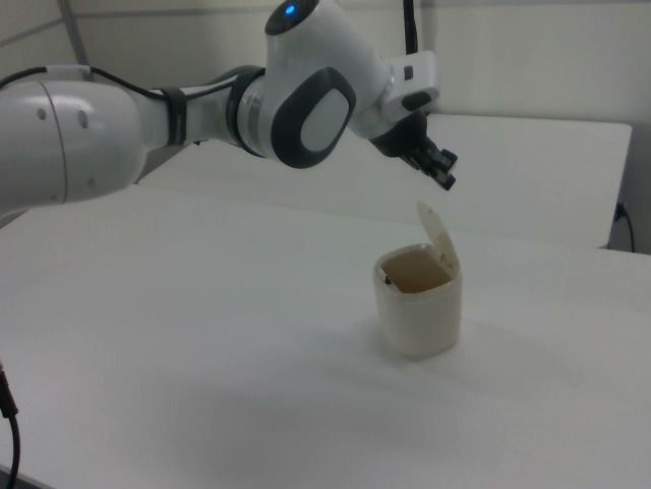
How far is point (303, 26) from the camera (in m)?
0.634
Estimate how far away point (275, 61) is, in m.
0.655
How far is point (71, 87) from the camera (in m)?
0.534
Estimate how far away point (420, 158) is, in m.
0.816
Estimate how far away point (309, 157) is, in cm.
67.7
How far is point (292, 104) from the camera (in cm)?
64.8
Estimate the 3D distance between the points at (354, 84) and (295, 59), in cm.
7.8
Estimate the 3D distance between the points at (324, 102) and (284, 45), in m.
0.072
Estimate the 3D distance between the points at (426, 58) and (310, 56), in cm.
15.6
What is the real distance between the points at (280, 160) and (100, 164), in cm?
20.6
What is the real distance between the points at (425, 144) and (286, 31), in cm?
24.4
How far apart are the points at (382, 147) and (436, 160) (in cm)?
7.5
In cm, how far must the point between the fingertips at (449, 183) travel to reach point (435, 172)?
5.1
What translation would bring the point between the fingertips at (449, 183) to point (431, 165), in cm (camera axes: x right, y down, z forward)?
-3.5, -1.9, -5.7
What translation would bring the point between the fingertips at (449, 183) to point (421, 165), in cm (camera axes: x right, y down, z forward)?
-5.1, -1.8, -6.9
